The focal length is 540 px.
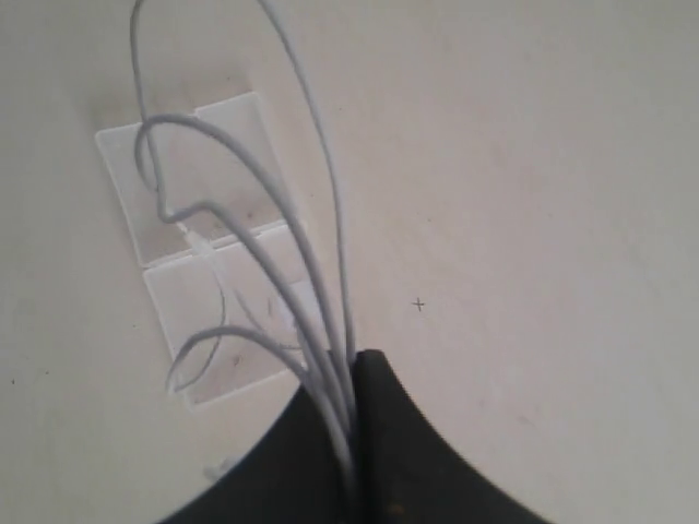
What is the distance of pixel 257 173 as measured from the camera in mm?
379

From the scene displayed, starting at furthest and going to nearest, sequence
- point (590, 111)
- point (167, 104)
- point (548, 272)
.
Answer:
point (590, 111), point (548, 272), point (167, 104)

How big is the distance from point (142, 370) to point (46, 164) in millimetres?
150

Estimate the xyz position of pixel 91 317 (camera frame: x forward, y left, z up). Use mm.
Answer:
(346, 163, -49)

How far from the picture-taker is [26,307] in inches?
13.41

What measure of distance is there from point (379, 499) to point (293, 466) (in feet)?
0.043

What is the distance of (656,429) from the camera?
0.398 metres

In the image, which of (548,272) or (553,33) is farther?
(553,33)

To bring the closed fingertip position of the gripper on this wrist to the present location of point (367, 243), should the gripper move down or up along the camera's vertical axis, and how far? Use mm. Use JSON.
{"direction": "up", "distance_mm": 29}

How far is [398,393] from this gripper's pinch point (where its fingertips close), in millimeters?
26

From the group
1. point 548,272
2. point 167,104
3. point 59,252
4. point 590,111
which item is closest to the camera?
point 59,252

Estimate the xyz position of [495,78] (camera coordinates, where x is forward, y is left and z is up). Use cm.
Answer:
(42.8, -11.7, 12.9)

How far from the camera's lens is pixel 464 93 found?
421mm

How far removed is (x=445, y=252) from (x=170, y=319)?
19.6 centimetres

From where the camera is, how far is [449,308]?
38.8 centimetres

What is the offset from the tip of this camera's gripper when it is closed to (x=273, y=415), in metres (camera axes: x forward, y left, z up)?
(0.234, 0.048, -0.083)

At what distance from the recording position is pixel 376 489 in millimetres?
70

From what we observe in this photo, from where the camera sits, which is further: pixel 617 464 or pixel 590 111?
pixel 590 111

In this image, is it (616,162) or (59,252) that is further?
(616,162)

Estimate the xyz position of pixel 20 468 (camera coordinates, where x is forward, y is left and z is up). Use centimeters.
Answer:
(32.5, 19.6, -13.7)

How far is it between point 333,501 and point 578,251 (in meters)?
0.391

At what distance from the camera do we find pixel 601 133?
43.6 cm

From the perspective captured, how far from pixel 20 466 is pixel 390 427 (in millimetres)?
332

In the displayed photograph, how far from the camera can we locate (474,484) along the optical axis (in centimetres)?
7.0

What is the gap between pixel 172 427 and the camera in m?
0.342

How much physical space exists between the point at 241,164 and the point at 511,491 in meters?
0.293

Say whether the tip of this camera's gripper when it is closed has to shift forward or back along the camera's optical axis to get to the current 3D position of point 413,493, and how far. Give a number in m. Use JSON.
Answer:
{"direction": "back", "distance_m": 0.053}
